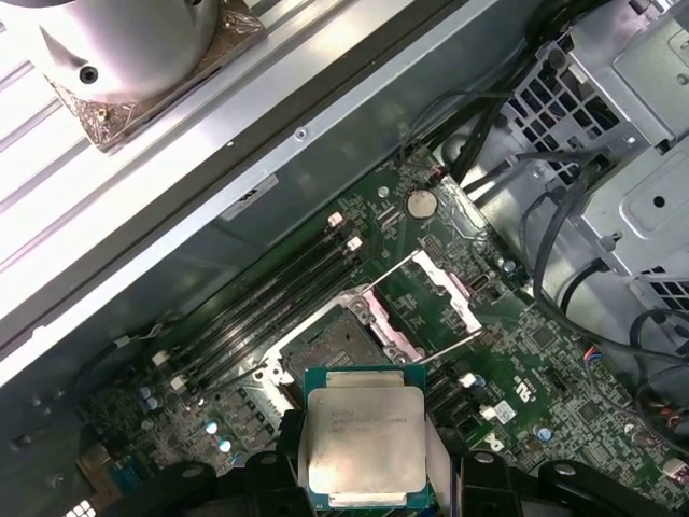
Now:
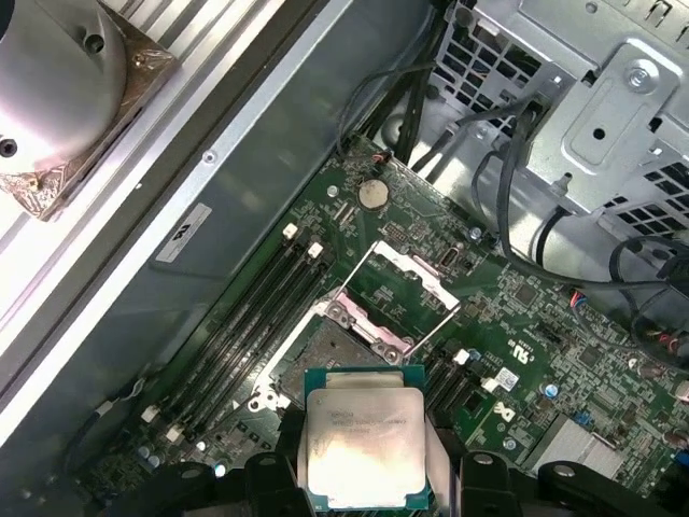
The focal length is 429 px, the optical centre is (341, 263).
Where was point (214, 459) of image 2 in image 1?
[208, 416]
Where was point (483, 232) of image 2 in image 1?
[517, 267]
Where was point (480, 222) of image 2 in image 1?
[516, 256]
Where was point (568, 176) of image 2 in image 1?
[619, 234]
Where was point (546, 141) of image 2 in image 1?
[607, 196]
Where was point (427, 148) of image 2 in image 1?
[482, 173]
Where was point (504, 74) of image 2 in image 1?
[579, 122]
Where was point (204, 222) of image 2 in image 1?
[267, 191]
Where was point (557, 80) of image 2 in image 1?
[631, 140]
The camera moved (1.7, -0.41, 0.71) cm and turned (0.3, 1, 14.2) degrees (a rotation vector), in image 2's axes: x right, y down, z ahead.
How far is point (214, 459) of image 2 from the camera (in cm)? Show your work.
Match in image 1: (208, 416)
Lens distortion: small
Corrected for the turn = (208, 416) rotated by (-0.3, -1, -14.2) degrees = (242, 448)
Parallax in x = 242 - 214 = 28 px
Pixels from centre = 242 - 341 = -99 px
Depth = (focal length × move right - pixels from centre × move ahead) / parallax = (429 × 1.7 - (-99) × 0.71) / 28 = (729.3 - (-70.29)) / 28 = 799.59 / 28 = 28.6 cm
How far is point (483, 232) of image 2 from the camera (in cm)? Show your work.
Match in image 1: (517, 267)
Lens distortion: small
Corrected for the turn = (517, 267) rotated by (-0.3, -1, -14.2) degrees = (504, 227)
Parallax in x = 504 - 483 = 21 px
Pixels from centre = 504 - 341 = 163 px
Depth = (focal length × move right - pixels from centre × move ahead) / parallax = (429 × 1.7 - 163 × 0.71) / 21 = (729.3 - 115.73) / 21 = 613.57 / 21 = 29.2 cm
